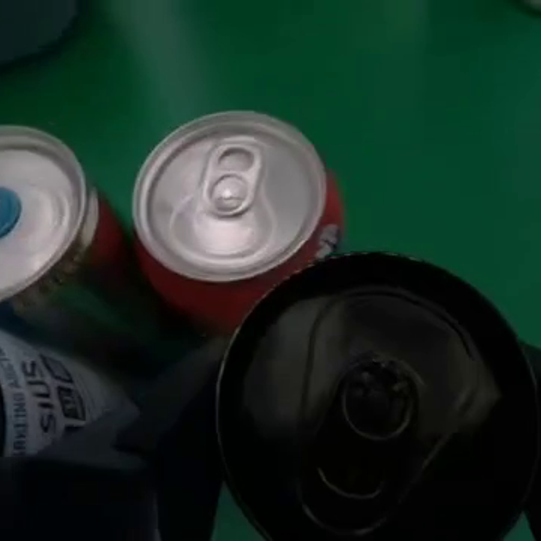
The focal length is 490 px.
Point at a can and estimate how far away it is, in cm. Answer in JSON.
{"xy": [236, 202], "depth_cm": 13.8}
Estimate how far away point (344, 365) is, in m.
0.09
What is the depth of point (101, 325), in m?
0.15
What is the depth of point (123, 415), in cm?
7.1
